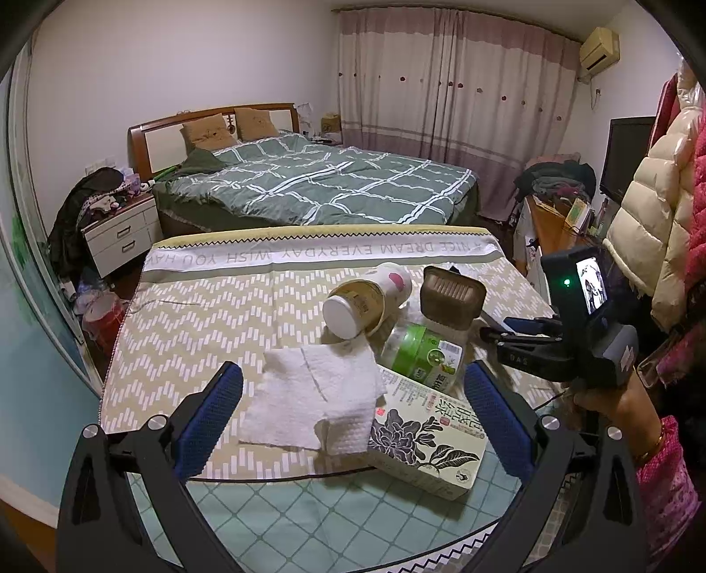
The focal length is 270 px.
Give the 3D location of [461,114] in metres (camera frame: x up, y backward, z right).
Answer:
(1.925, -2.419, 1.208)

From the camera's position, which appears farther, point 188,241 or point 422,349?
point 188,241

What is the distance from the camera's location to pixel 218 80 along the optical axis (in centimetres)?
176.0

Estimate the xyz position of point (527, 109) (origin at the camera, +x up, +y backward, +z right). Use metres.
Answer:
(1.897, -1.999, 1.864)

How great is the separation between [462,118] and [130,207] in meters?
3.216

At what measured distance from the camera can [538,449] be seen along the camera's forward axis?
0.179 ft

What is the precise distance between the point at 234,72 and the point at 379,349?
2897 millimetres

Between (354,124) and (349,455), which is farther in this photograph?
(354,124)

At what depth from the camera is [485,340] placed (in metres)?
0.294

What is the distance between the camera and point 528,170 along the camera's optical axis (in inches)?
76.70

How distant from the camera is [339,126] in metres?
3.174

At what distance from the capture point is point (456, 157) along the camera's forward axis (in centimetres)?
268.4

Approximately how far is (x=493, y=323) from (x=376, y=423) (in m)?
0.192

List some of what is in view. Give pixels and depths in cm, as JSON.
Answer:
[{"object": "flower-printed tea box", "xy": [428, 437], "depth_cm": 17.6}, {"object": "bed", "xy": [317, 189], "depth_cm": 122.0}, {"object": "tipped paper cup", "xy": [361, 304], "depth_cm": 27.2}, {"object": "white paper tissue", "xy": [317, 397], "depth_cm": 23.1}, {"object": "green label", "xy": [423, 353], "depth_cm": 22.4}]

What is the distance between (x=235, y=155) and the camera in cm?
182.5

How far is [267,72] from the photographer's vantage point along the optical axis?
213.5 cm

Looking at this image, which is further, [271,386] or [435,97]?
[435,97]

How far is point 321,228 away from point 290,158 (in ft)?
5.672
